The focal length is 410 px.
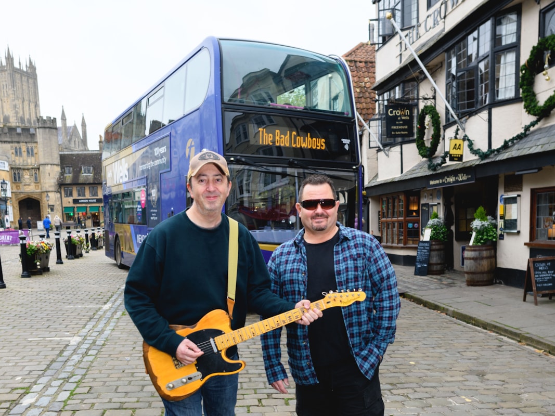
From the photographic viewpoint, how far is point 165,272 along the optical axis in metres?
2.06

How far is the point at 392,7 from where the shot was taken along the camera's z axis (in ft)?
46.6

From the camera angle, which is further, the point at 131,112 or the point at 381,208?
the point at 381,208

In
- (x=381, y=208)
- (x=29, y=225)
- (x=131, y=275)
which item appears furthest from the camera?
(x=29, y=225)

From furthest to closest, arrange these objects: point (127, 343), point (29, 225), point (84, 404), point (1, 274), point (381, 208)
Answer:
point (29, 225) → point (381, 208) → point (1, 274) → point (127, 343) → point (84, 404)

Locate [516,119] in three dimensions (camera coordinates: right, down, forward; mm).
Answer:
(5159, -1903, 9059)

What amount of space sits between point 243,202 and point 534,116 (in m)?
6.34

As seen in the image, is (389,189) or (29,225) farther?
(29,225)

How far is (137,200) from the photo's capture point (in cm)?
1014

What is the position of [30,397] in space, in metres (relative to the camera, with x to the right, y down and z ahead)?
(-2.28, 1.75, 3.76)

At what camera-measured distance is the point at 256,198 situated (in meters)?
6.52

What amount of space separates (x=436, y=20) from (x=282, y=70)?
7.60 metres

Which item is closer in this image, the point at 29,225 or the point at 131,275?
the point at 131,275

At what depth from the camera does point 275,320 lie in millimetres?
2161

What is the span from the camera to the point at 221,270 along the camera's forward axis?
2.14m

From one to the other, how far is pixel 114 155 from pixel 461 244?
10.6 m

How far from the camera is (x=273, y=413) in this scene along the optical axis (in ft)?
11.6

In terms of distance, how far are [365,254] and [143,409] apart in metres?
2.58

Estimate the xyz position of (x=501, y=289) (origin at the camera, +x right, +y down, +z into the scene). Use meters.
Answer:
(4.85, 1.76, 9.08)

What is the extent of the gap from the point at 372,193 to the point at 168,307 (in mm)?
14498

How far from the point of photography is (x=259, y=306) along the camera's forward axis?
2213mm

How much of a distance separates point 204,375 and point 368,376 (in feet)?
2.78

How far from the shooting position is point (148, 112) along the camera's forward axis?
9.32 metres
